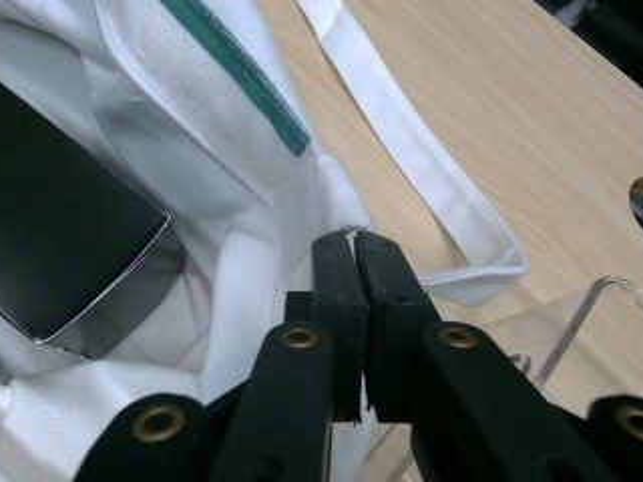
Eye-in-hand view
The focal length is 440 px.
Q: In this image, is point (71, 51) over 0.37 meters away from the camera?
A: no
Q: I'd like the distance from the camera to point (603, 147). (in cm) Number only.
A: 27.1
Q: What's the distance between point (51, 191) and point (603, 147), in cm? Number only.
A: 29.5
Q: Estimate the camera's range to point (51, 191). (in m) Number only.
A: 0.123
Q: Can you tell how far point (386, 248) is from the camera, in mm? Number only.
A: 98
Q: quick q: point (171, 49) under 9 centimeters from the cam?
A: no
